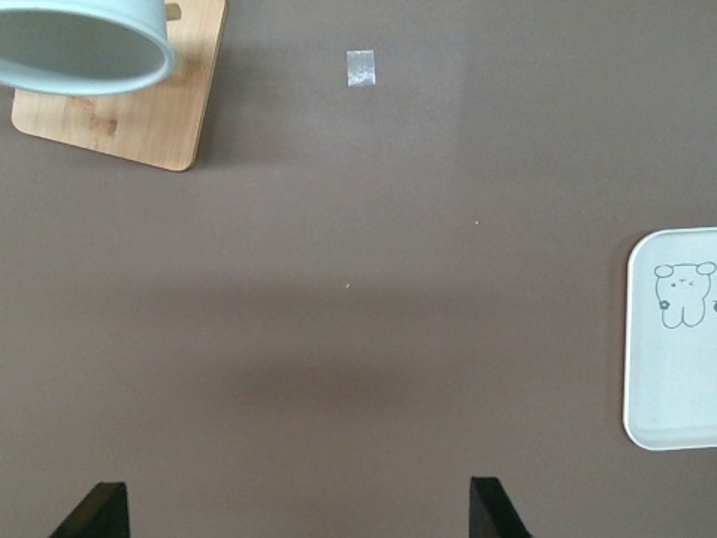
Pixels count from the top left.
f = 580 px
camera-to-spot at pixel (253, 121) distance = 20.2 inches
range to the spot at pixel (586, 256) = 21.6 inches
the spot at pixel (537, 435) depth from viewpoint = 22.7 inches
